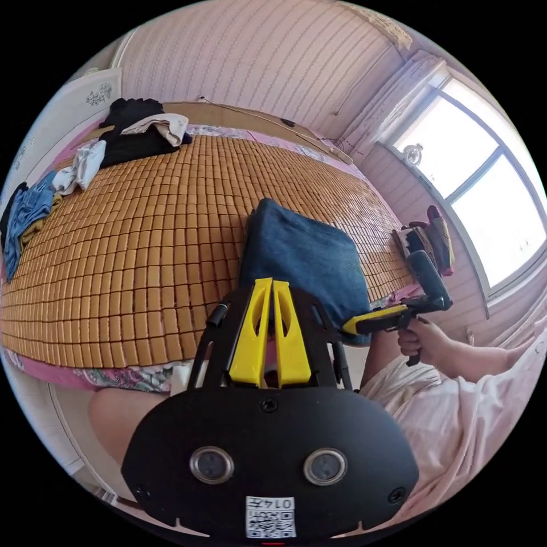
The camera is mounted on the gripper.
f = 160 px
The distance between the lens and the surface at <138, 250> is 263 millimeters.
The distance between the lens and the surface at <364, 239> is 631 millimeters.
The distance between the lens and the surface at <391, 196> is 1372 millimeters.
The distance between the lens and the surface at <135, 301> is 227 millimeters.
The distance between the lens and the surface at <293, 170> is 670 millimeters.
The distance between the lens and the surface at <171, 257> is 291 millimeters.
